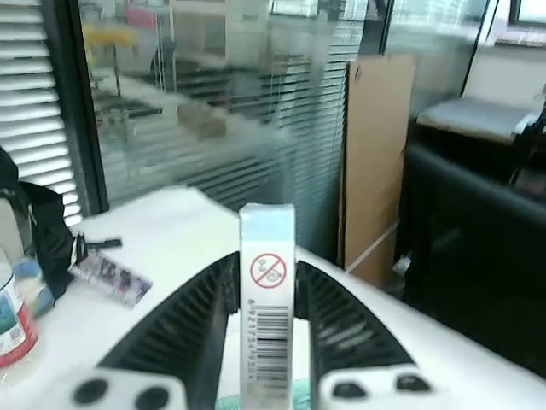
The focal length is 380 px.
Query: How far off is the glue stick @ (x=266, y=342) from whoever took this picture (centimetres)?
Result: The depth is 13.4 centimetres.
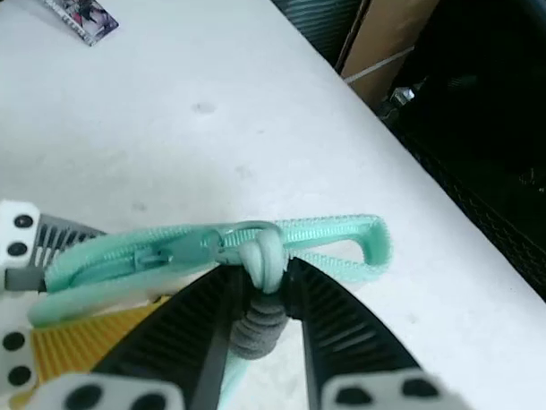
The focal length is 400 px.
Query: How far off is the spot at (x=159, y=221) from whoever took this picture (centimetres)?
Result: The depth is 38.6 centimetres.
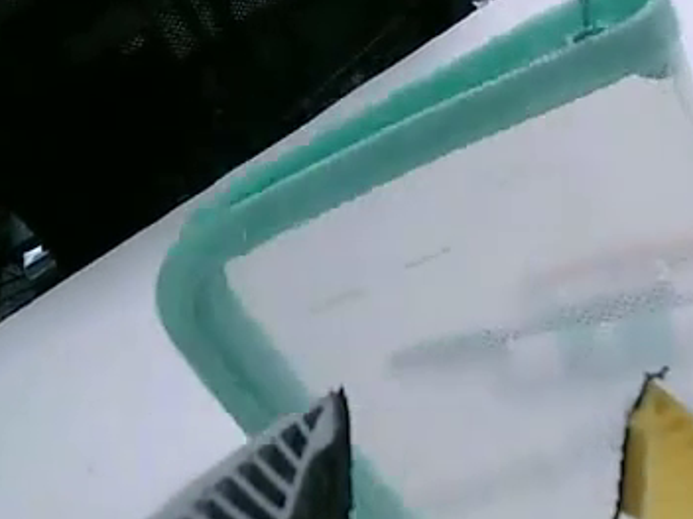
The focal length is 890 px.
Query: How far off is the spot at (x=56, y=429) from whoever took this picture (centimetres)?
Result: The depth is 53.3 centimetres.
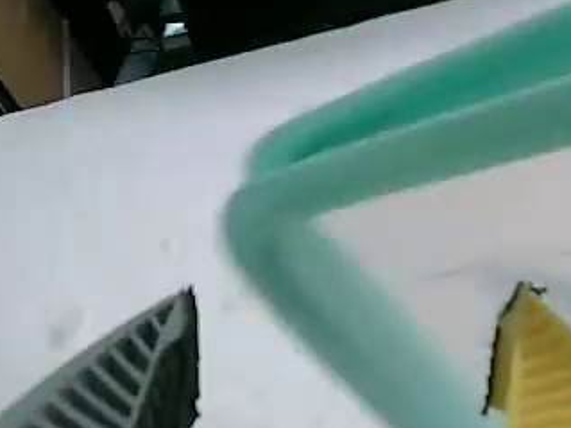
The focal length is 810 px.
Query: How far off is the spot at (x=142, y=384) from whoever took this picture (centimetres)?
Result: The depth is 10.8 centimetres.
